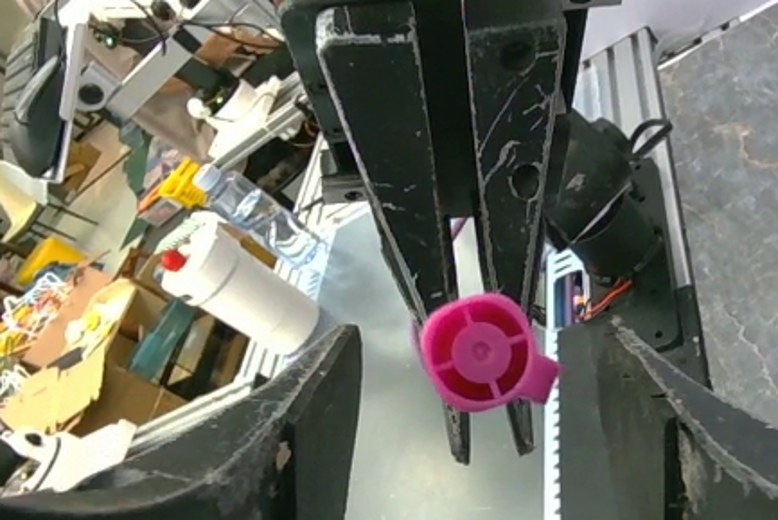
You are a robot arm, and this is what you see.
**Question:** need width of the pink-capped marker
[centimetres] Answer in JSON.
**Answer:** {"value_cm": 1.2}

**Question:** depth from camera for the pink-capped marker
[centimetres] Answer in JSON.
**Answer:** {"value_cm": 7.2}

